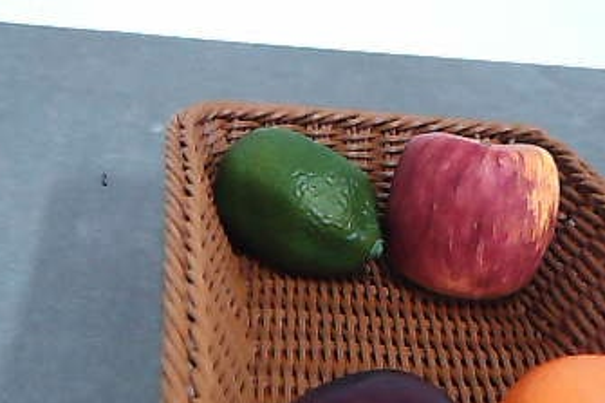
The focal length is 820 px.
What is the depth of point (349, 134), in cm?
40.9
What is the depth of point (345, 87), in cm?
64.1
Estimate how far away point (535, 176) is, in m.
0.337
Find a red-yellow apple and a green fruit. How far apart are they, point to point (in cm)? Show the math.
Red-yellow apple: at (474, 205), depth ≈ 33.2 cm
Green fruit: at (297, 205), depth ≈ 34.9 cm
Offset across the image ≈ 7.0 cm
Depth offset = 34.9 - 33.2 = 1.7 cm
Total distance = √(offset across the image² + depth offset²) = √(7.0² + 1.7²) = 7.2 cm
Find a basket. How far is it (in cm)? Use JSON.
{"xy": [251, 333], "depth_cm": 33.5}
